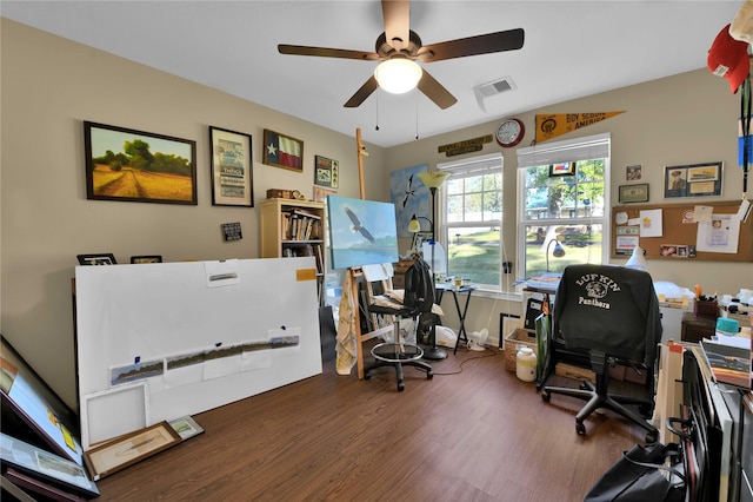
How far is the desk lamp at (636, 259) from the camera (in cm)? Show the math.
Edge pixels: (636, 246), (636, 269)
Physical size ≈ 17.8 cm
Apparent size = 269 − 246 = 23 px
Focal length ≈ 310 px
Distance from the camera = focal length × physical size ÷ apparent size = 310 × 17.8 ÷ 23 = 239.9 cm
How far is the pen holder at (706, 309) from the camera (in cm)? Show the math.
Edge pixels: (693, 309), (719, 309)
Physical size ≈ 17.4 cm
Apparent size = 719 − 693 = 26 px
Distance from the camera = focal length × physical size ÷ apparent size = 310 × 17.4 ÷ 26 = 207.5 cm
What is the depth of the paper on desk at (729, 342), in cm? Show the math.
Edge pixels: (703, 340), (750, 347)
Physical size ≈ 19.4 cm
Apparent size = √((750 − 703)² + (347 − 340)²) = 48 px
Distance from the camera = focal length × physical size ÷ apparent size = 310 × 19.4 ÷ 48 = 125.3 cm
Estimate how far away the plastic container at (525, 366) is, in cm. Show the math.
Edge pixels: (527, 347), (526, 382)
Physical size ≈ 29.2 cm
Apparent size = √((527 − 526)² + (382 − 347)²) = 35 px
Distance from the camera = focal length × physical size ÷ apparent size = 310 × 29.2 ÷ 35 = 258.6 cm
